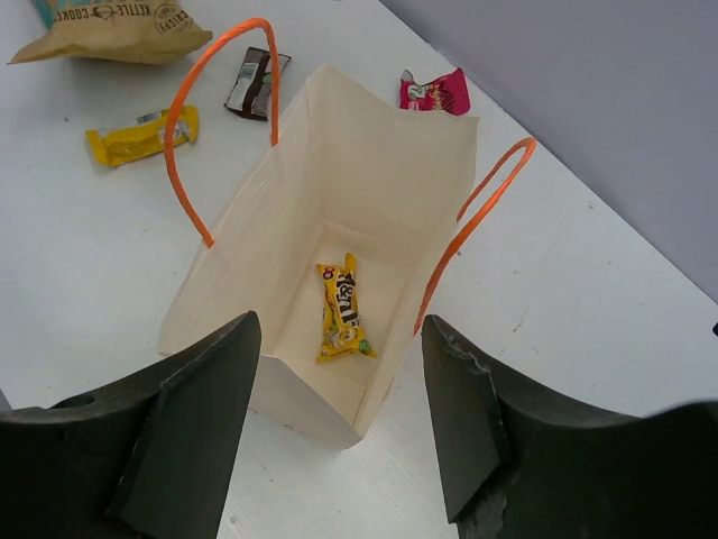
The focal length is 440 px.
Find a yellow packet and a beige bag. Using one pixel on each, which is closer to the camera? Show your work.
Yellow packet: at (342, 337), depth: about 46.4 cm
Beige bag: at (365, 176), depth: about 36.9 cm
Compare the depths: 36.9 < 46.4
Closer to the camera: beige bag
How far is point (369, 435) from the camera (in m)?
0.455
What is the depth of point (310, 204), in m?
0.402
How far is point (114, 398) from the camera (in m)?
0.078
